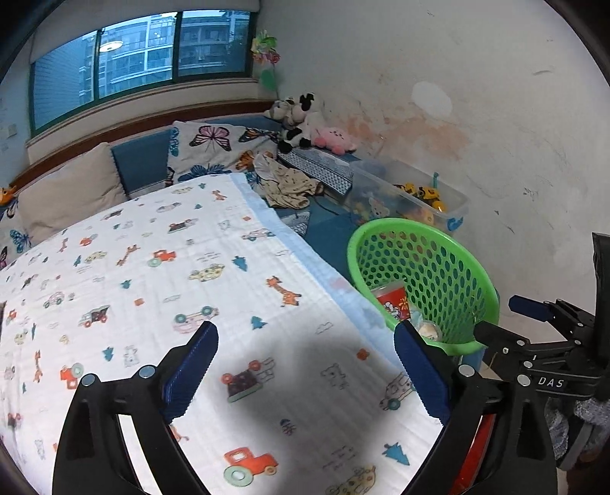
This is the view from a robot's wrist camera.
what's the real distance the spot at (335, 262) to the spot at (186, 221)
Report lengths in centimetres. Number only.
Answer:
51.3
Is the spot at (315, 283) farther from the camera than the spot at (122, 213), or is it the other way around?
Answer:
spot at (122, 213)
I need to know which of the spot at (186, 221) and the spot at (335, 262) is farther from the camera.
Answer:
spot at (335, 262)
